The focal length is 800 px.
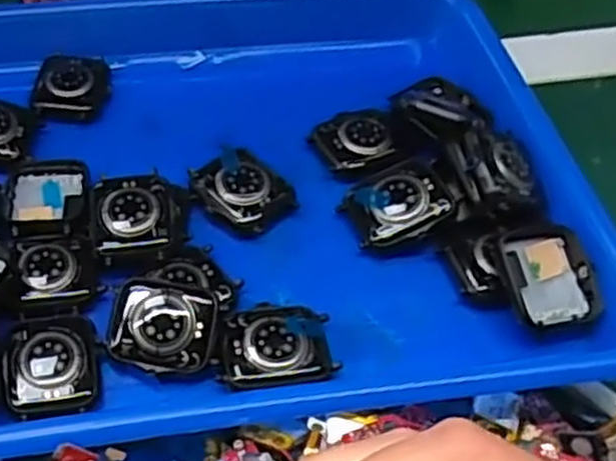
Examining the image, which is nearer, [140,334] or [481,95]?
[140,334]

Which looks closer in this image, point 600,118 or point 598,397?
point 598,397

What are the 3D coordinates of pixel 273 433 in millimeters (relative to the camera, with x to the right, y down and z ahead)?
(-12, 72, 284)

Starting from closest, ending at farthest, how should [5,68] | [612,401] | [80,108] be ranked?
[612,401] → [80,108] → [5,68]

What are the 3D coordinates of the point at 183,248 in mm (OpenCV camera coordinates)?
(-53, 8, 337)

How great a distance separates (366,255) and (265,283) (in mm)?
46

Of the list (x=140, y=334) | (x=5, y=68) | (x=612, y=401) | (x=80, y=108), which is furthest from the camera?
(x=5, y=68)

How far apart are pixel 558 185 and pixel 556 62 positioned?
0.14 m

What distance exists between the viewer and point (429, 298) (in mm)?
346

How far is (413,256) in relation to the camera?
0.36m

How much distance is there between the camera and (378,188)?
361 mm

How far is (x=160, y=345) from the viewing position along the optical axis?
11.83 inches

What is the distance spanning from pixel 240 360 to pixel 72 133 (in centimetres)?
14.7

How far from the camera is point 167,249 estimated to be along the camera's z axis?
1.075 ft

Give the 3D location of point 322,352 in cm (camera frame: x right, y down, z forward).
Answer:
(0.5, 4.8, 31.7)

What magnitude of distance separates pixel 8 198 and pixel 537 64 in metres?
0.32

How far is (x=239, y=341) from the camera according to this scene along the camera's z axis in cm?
31.1

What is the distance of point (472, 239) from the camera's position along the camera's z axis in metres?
0.36

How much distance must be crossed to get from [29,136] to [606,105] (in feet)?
0.99

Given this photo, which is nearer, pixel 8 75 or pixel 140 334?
pixel 140 334

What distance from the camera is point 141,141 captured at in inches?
15.09

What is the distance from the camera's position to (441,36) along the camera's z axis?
44.7cm

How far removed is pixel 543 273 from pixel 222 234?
5.33 inches
